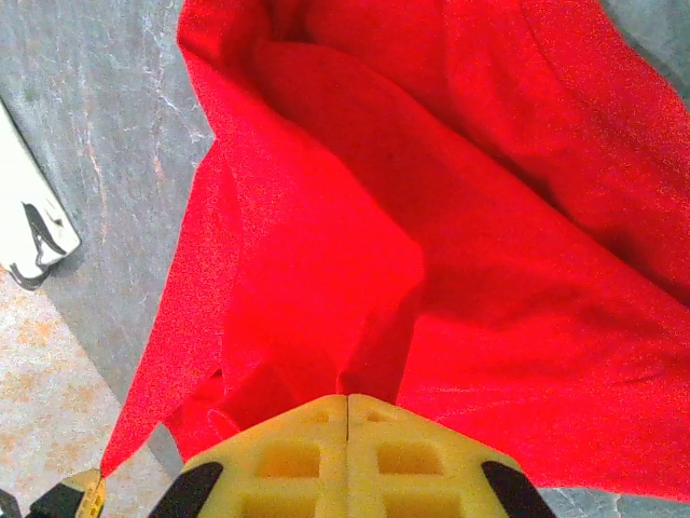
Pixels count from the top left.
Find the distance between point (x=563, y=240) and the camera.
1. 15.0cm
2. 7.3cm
1
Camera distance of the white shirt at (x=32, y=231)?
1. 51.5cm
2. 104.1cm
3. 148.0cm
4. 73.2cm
1
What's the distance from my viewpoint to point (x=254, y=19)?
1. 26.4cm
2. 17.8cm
2
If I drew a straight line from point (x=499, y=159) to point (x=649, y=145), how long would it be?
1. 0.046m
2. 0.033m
1
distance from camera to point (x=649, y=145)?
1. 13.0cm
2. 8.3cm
1
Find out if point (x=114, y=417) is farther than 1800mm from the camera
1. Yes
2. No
2
